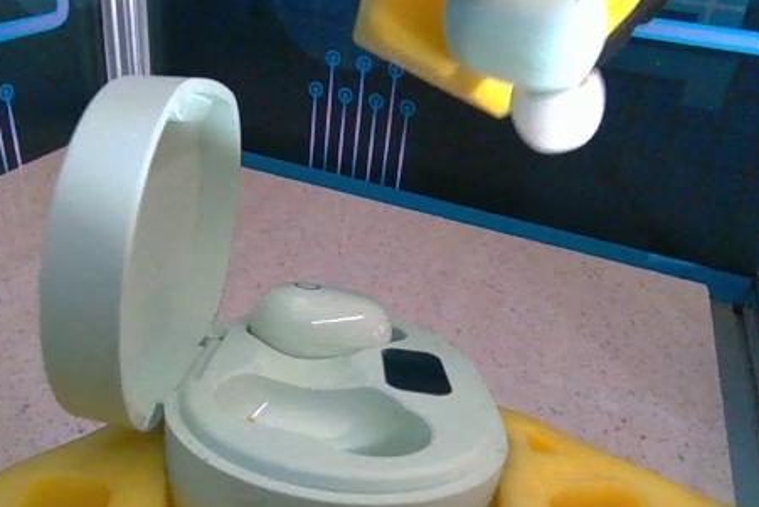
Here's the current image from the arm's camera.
From one end to the other, the seated earbud near (312, 322) is roughly 0.020 meters.
Of the pair the charging case near (334, 475) and the seated earbud near (312, 322), the one farther out is the seated earbud.
